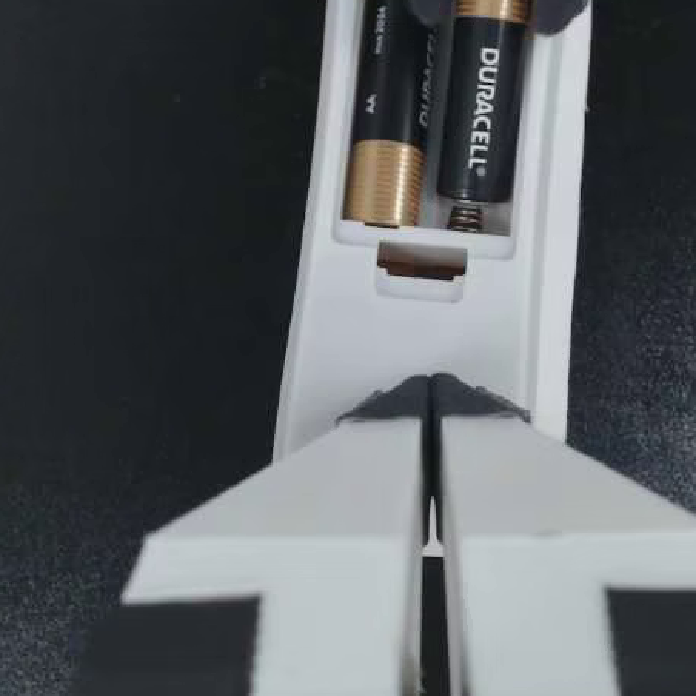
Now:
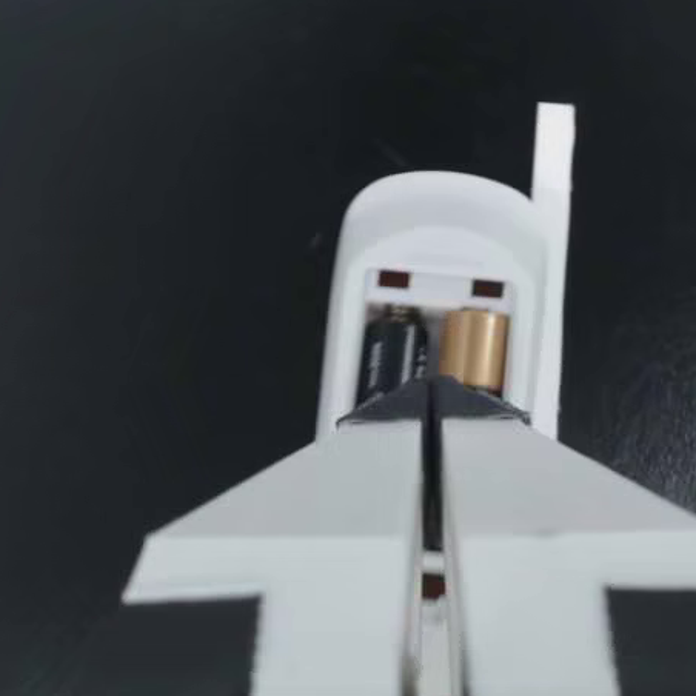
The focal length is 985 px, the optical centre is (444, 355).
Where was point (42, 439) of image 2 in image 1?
[14, 130]
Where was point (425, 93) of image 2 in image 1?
out of view
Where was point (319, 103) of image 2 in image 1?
out of view
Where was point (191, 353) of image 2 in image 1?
[178, 38]
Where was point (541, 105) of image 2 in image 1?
out of view
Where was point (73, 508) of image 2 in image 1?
[50, 204]
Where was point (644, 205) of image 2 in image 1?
out of view
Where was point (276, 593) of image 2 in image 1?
on the gripper
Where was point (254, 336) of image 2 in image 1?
[248, 20]
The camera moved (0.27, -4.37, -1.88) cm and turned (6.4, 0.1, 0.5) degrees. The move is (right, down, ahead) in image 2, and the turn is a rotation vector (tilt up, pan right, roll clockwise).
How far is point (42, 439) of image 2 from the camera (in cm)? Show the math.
Match in image 1: (14, 130)
Lens distortion: small
Corrected for the turn = (14, 130) rotated by (-6.4, -0.1, -0.5) degrees = (19, 247)
Parallax in y = 247 - 439 = -192 px
Pixels from centre = 247 - 355 = -108 px
Depth = (focal length * move down - pixels from centre * move ahead) / parallax = (985 * (-4.37) - (-108) * (-1.88)) / (-192) = (-4304.45 - 203.04) / (-192) = -4507.49 / (-192) = 23.5 cm
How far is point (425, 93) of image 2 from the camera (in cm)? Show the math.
Match in image 1: out of view, so can't triangulate
Depth ~ 25.6 cm
